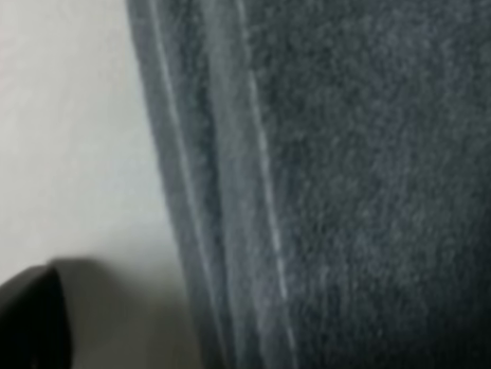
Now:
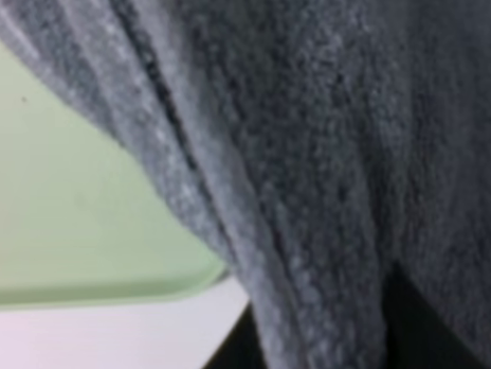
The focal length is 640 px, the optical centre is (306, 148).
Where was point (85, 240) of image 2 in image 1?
out of view
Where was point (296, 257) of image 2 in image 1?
moved
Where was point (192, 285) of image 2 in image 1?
out of view
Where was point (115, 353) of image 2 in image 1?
out of view
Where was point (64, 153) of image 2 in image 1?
out of view
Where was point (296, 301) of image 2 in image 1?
moved
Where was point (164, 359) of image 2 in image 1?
out of view
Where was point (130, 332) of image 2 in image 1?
out of view
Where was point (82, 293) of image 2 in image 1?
out of view
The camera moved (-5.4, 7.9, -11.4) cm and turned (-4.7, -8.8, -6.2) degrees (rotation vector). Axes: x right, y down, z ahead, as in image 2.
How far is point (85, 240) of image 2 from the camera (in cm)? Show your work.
Same point in image 1: out of view, so can't triangulate
Estimated depth ≈ 27.9 cm
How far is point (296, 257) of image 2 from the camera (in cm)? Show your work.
Same point in image 1: it moved, so can't triangulate
Estimated depth ≈ 9.8 cm
